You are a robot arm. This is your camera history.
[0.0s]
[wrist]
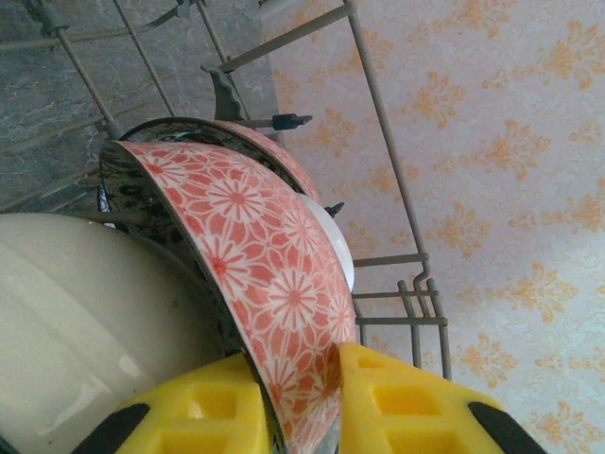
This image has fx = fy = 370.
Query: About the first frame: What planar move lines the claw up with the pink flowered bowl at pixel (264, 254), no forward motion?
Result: Left 0.4 inches, up 1.3 inches.
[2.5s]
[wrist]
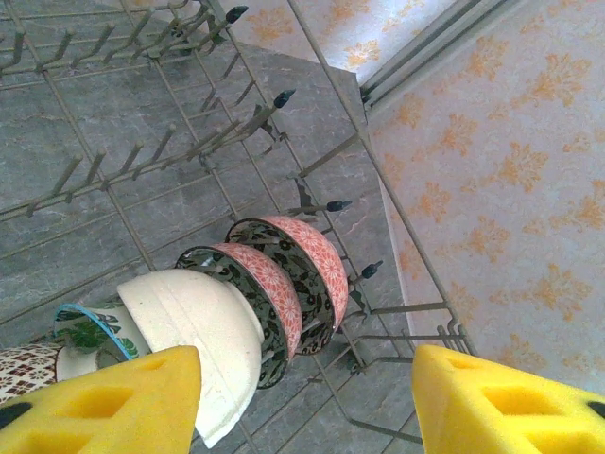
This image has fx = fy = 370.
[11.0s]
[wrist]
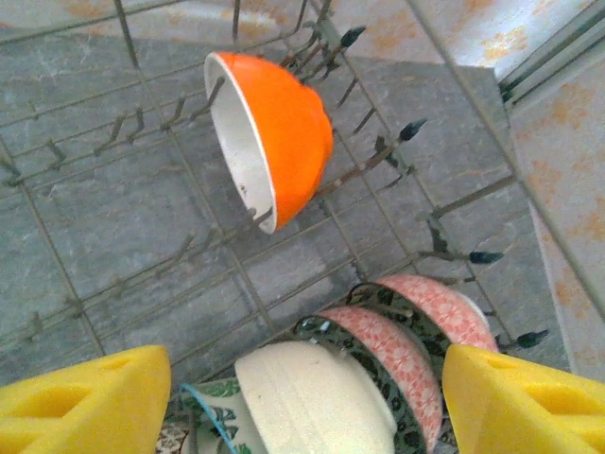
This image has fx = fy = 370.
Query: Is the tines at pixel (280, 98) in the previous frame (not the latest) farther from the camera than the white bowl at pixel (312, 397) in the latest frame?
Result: Yes.
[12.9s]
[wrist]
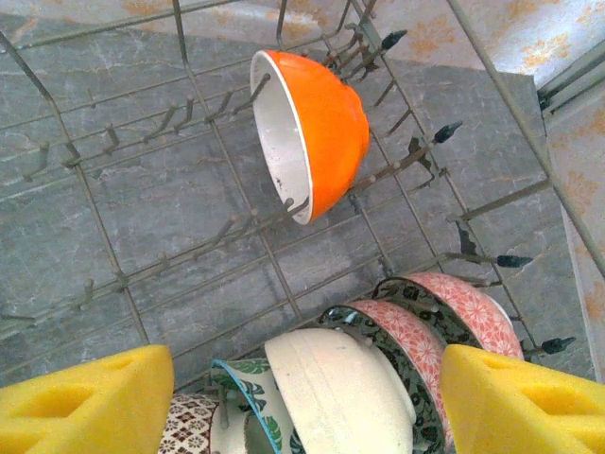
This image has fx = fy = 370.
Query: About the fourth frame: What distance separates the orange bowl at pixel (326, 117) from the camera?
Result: 8.3 inches.
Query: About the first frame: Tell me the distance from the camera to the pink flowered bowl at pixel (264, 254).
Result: 3.0 inches.
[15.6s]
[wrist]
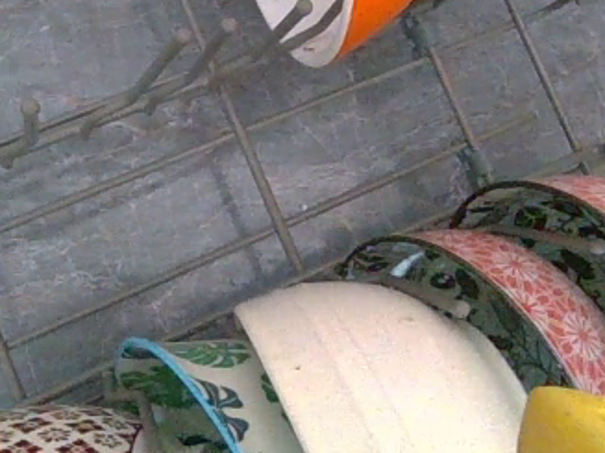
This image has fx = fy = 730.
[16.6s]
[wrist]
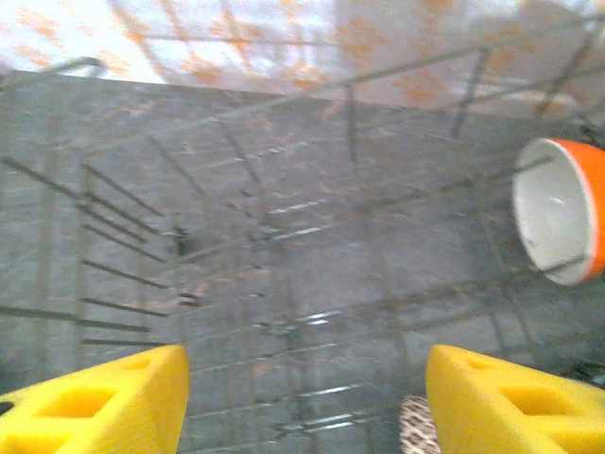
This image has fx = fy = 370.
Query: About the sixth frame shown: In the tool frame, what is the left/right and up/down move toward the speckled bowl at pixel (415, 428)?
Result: Right 2.8 inches, down 6.1 inches.
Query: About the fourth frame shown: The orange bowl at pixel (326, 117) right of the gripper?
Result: Yes.
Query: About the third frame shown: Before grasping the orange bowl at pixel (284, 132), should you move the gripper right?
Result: No.
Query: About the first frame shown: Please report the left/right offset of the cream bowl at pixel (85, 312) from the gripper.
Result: Left 1.8 inches.
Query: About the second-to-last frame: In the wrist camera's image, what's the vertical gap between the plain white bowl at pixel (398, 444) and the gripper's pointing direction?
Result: Down 2.4 inches.
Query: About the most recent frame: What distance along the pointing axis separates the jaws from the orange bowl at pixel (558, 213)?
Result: 8.7 inches.
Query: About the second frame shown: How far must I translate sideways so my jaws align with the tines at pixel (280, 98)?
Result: Left 0.8 inches.
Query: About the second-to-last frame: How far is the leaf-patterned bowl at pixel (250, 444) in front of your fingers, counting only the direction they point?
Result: 2.2 inches.
